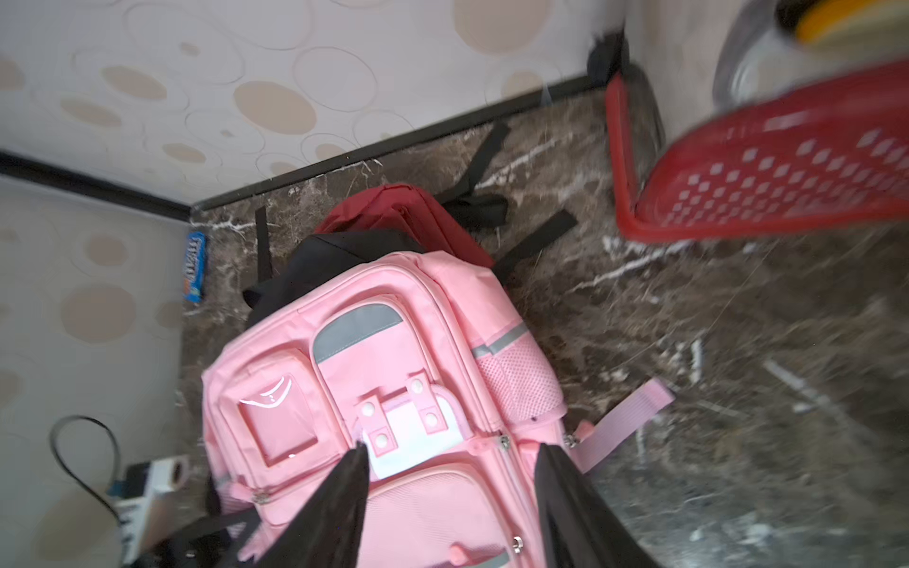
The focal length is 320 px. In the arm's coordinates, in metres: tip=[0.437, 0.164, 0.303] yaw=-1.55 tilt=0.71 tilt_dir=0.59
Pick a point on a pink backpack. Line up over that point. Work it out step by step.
Pink backpack: at (402, 361)
Spot straight below the gripper: (563, 361)
Error right in the image: about -0.131 m
Error up in the image: about 0.005 m
Image right, in the arm's axes = (cos(yaw), sin(yaw)) = (cos(-1.55), sin(-1.55)) = (0.021, -1.000)
Image up, in the arm's axes = (-sin(yaw), cos(yaw)) = (1.000, 0.021)
Move = error right * image right + error up * image up = -0.131 * (0.021, -1.000) + 0.005 * (1.000, 0.021) = (0.002, 0.131) m
New position = tip + move = (0.437, 0.164) + (0.002, 0.131) = (0.439, 0.295) m
Length of the move = sqrt(0.002^2 + 0.131^2) = 0.131 m
Lined up before moving (within 0.02 m)? 0.131 >= 0.02, so no
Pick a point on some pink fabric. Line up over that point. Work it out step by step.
Pink fabric: at (651, 397)
Spot straight below the gripper: (563, 361)
Error right in the image: about 0.085 m
Error up in the image: about -0.029 m
Image right, in the arm's axes = (cos(yaw), sin(yaw)) = (cos(-1.55), sin(-1.55)) = (0.021, -1.000)
Image up, in the arm's axes = (-sin(yaw), cos(yaw)) = (1.000, 0.021)
Move = error right * image right + error up * image up = 0.085 * (0.021, -1.000) + (-0.029) * (1.000, 0.021) = (-0.027, -0.086) m
New position = tip + move = (0.437, 0.164) + (-0.027, -0.086) = (0.410, 0.078) m
Length of the move = sqrt((-0.027)^2 + (-0.086)^2) = 0.090 m
Lined up before moving (within 0.02 m)? 0.090 >= 0.02, so no
